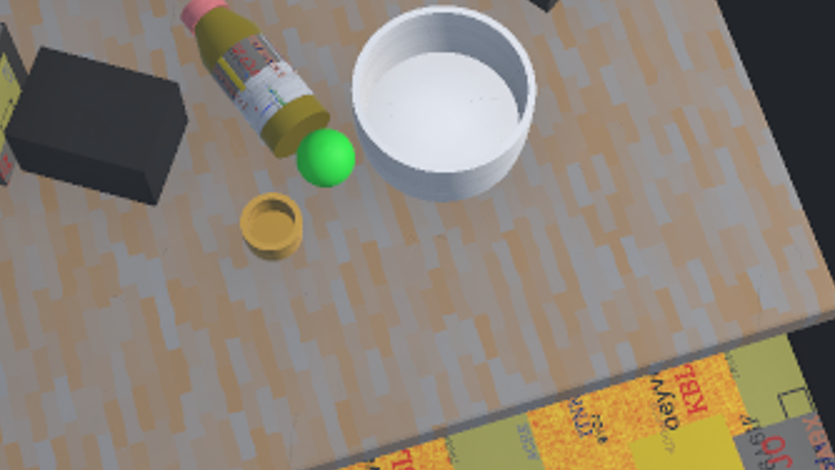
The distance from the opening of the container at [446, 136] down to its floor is 2.1 inches.
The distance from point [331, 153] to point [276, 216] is 2.3 inches.
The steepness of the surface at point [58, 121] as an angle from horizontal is 0 degrees.
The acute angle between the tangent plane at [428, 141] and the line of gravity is 90 degrees.
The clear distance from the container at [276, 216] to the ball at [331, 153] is 0.7 inches.
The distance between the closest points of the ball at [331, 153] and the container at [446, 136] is 0.2 inches.
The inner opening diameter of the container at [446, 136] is 4.2 inches.
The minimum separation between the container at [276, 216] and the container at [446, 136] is 2.2 inches.
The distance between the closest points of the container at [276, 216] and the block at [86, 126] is 2.3 inches.
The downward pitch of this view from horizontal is 70 degrees.
